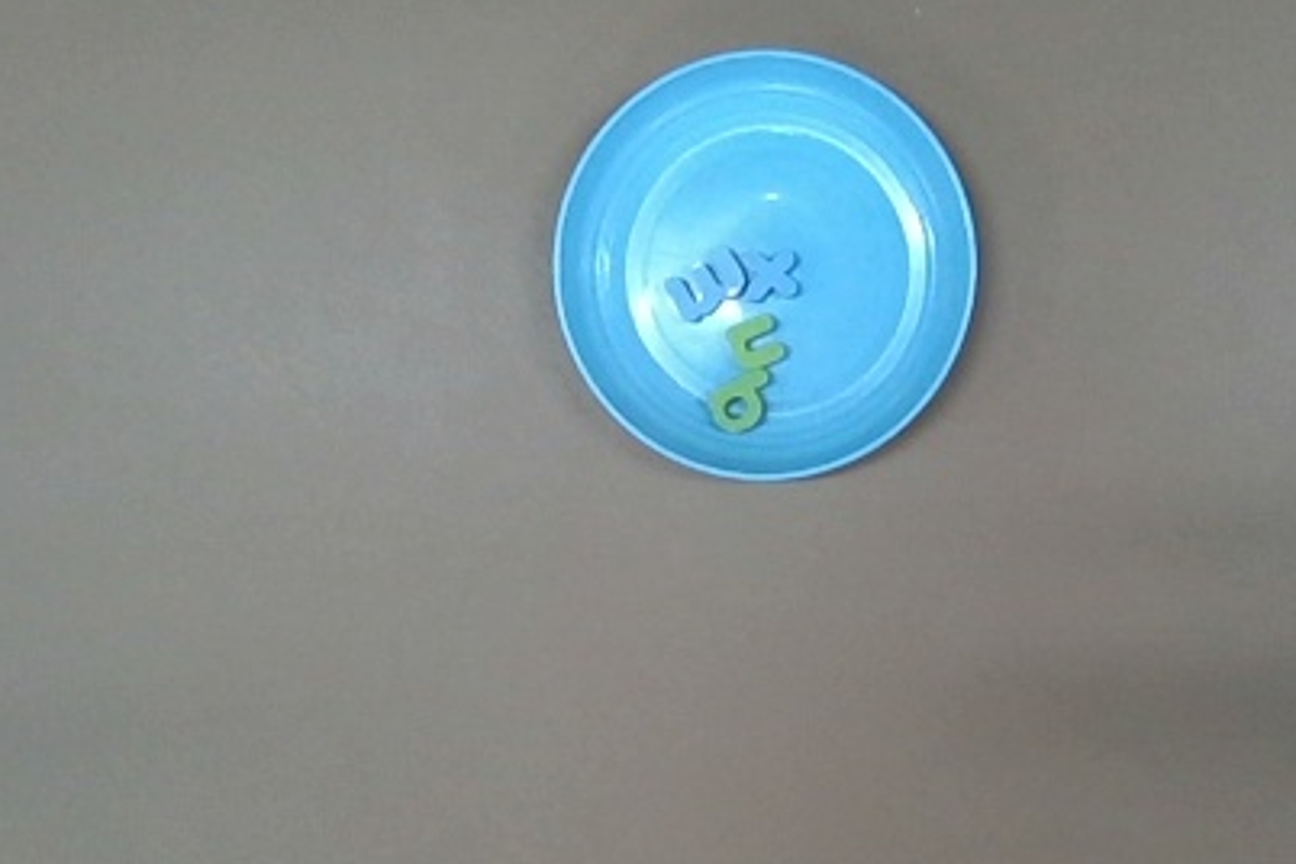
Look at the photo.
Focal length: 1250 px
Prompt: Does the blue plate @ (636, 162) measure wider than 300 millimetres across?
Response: No

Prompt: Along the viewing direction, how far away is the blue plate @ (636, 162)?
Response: Depth: 23.3 inches.

